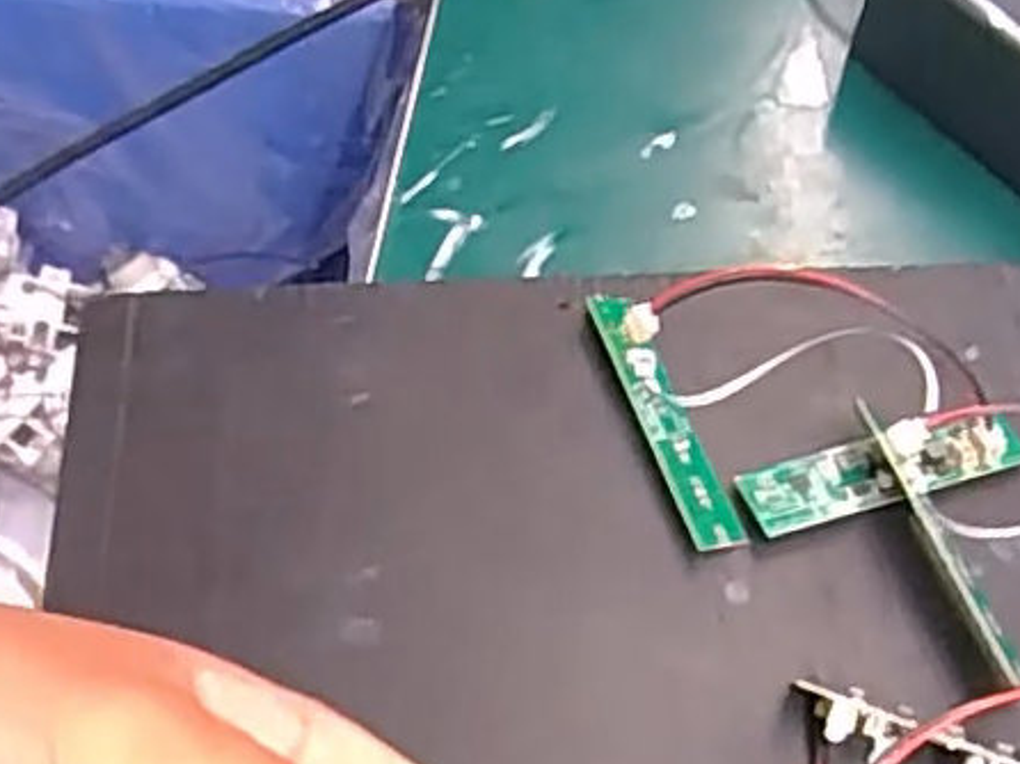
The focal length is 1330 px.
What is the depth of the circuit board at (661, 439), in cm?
36.9
